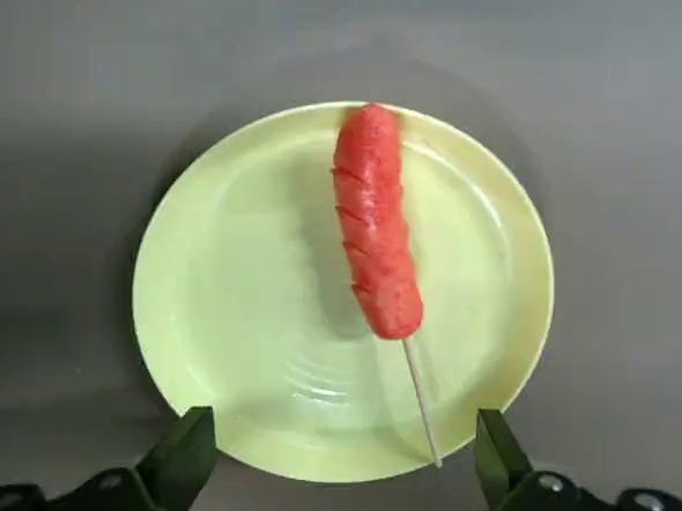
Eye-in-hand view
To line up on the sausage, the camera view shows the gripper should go up.
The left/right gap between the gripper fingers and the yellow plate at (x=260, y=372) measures 2 inches left.
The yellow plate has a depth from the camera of 9 inches.
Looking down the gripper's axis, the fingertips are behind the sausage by 1 inch.
